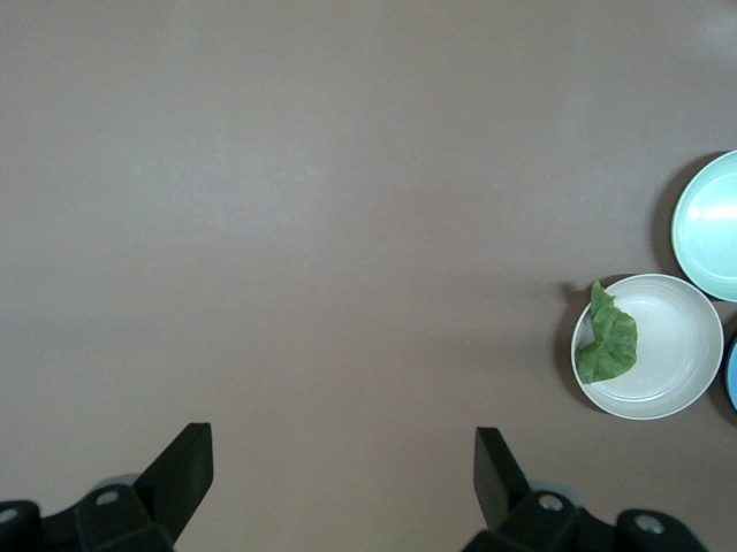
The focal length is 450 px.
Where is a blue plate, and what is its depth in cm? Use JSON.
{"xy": [705, 217], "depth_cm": 57.7}
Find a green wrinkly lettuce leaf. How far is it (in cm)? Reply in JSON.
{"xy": [607, 357], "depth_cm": 59.5}
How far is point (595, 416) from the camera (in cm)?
62.3
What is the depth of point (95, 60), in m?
0.59
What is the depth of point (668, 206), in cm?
58.5
